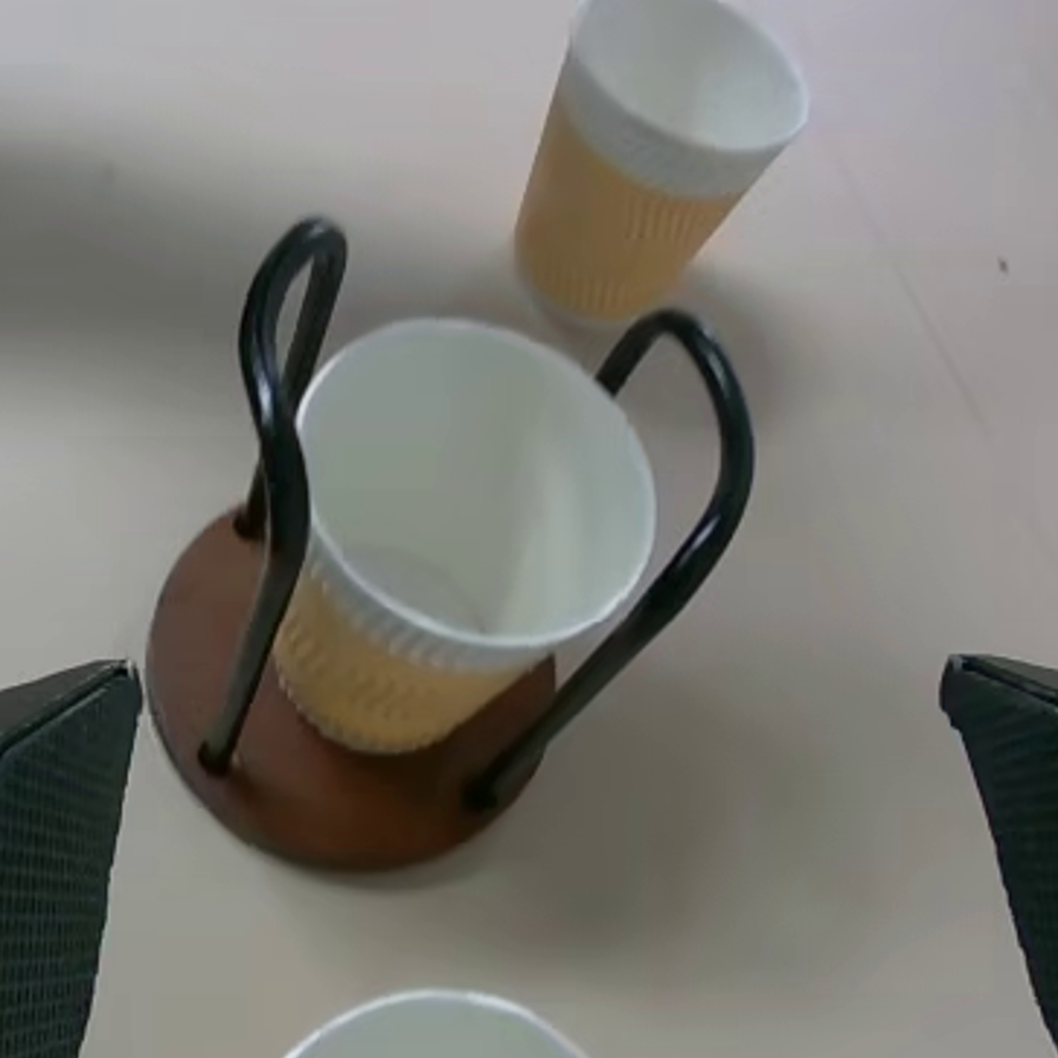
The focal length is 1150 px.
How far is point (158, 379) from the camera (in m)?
0.326
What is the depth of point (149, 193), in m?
0.356
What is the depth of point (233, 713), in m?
0.239
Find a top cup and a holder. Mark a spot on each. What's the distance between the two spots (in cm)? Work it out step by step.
Top cup: pixel (678, 97), depth ~ 35.6 cm
Holder: pixel (309, 800), depth ~ 27.2 cm
Gap in the image plane ~ 22.9 cm
Depth gap = 35.6 - 27.2 = 8.4 cm
Straight-line distance = sqrt(gap in the image plane**2 + depth gap**2) = sqrt(22.9**2 + 8.4**2) = 24.4 cm
